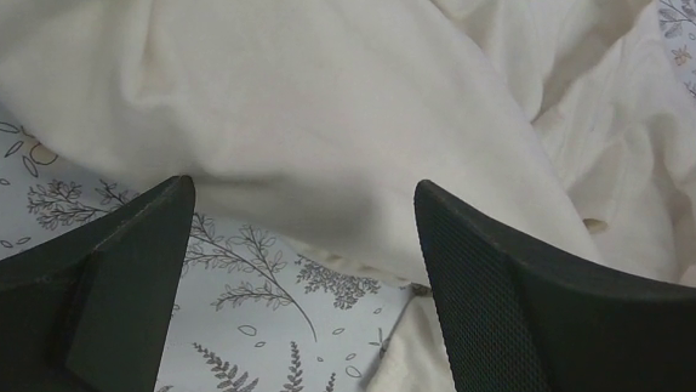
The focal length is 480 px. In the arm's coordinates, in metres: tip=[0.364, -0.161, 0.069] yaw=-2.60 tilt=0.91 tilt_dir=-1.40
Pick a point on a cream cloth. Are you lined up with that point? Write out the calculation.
Cream cloth: at (312, 26)
Spot straight below the gripper: (285, 184)
Gap right in the image ~ 0.018 m
Gap up in the image ~ 0.057 m
Image right, in the arm's axes = (cos(yaw), sin(yaw)) = (cos(-2.60), sin(-2.60)) = (-0.857, -0.516)
Image up, in the arm's axes = (-sin(yaw), cos(yaw)) = (0.516, -0.857)
Move = gap right * image right + gap up * image up = 0.018 * (-0.857, -0.516) + 0.057 * (0.516, -0.857) = (0.014, -0.058) m
New position = tip + move = (0.364, -0.161) + (0.014, -0.058) = (0.378, -0.219) m
Distance to move = sqrt(0.014**2 + (-0.058)**2) = 0.060 m
Lined up (within 0.02 m)? 0.060 >= 0.02, so no
